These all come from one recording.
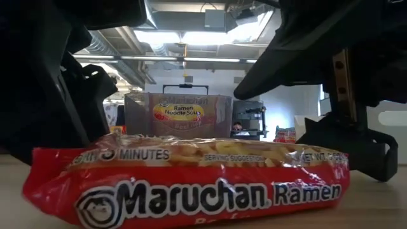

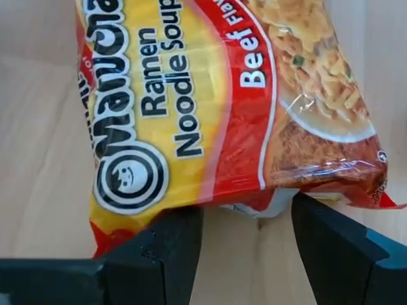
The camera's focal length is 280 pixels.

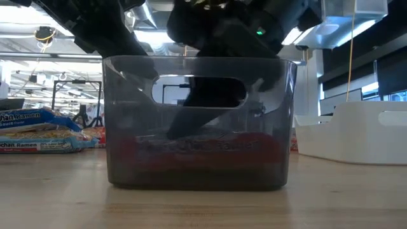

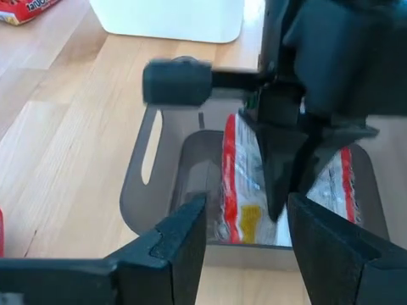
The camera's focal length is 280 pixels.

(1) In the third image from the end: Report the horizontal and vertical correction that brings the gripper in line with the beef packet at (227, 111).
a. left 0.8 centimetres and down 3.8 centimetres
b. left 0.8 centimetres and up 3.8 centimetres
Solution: b. left 0.8 centimetres and up 3.8 centimetres
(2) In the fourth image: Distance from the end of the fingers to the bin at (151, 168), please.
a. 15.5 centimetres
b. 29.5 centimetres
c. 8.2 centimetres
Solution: a. 15.5 centimetres
